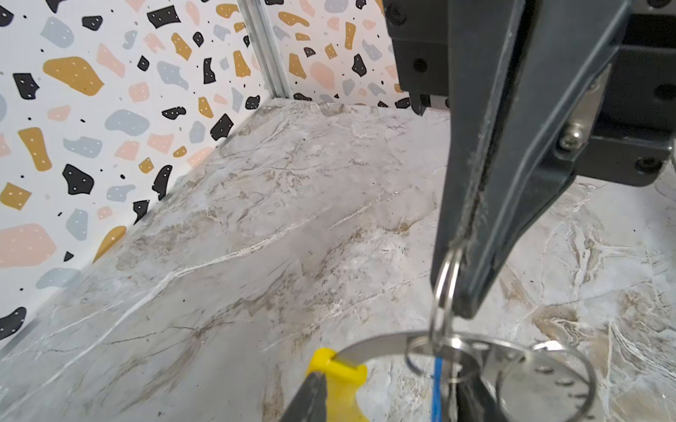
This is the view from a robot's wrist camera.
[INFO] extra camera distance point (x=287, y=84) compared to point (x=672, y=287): 49.6 centimeters
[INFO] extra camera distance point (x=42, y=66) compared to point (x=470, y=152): 38.9 centimeters
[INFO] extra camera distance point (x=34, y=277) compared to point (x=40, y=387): 8.9 centimeters
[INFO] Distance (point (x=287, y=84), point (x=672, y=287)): 75.1 centimeters
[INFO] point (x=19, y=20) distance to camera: 44.3 centimeters
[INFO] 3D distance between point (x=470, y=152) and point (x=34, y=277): 58.9 centimeters
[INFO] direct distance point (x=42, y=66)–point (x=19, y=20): 4.7 centimeters
